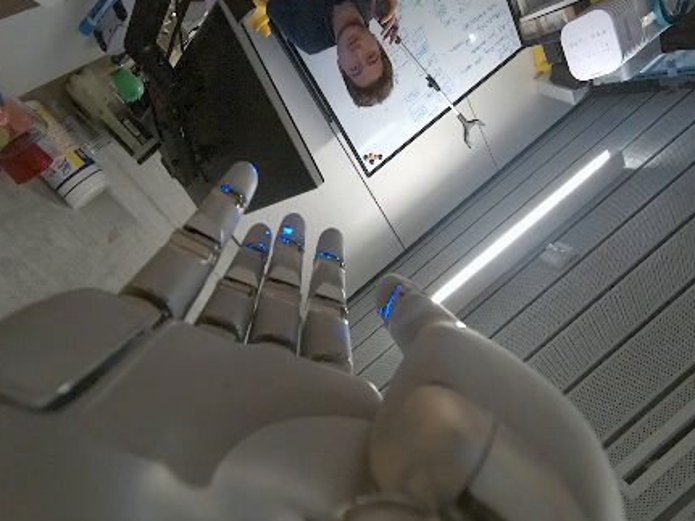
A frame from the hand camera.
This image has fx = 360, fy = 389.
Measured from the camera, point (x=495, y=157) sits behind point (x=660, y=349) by 4.3 ft.
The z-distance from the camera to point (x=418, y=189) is 8.0 ft.
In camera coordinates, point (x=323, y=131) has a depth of 6.9 ft.
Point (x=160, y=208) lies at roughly 4.6 ft from the camera.
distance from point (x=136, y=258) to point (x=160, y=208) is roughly 1.6 ft
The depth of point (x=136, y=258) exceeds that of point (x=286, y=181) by 0.5 ft.
